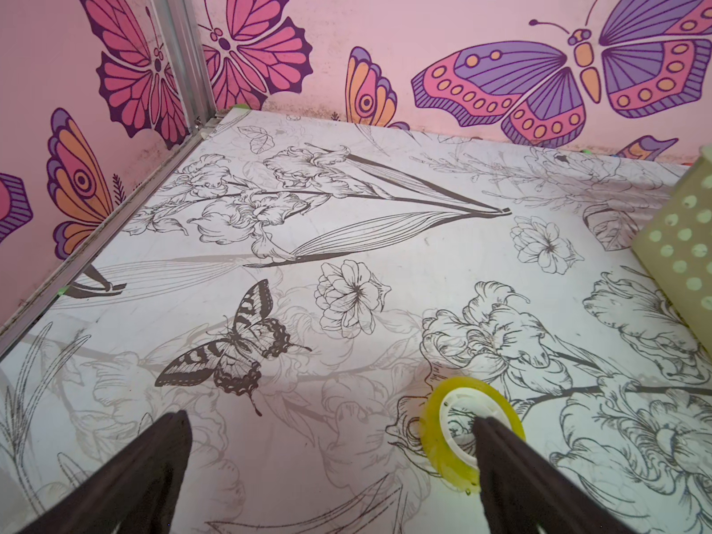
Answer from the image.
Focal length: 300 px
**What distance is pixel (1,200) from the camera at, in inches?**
8.5

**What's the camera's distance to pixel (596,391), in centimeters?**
19.2

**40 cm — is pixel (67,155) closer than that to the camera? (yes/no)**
yes

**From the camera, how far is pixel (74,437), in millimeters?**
148

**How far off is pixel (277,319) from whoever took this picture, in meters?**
0.201

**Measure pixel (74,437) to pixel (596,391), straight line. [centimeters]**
29.5

